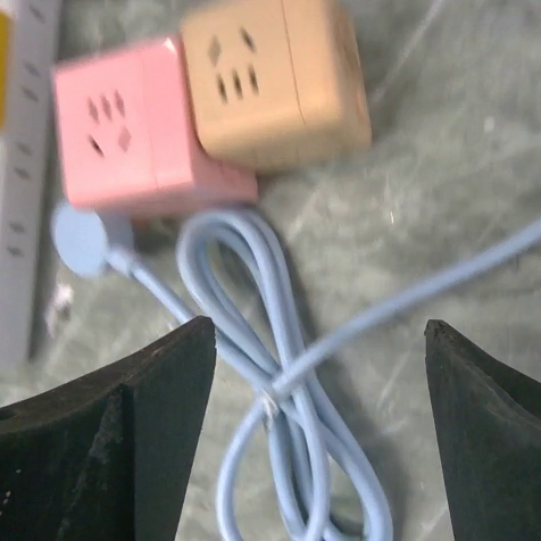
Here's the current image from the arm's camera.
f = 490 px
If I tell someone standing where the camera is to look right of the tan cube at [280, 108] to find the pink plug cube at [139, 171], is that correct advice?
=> no
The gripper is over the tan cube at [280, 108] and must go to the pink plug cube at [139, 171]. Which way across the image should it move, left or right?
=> left
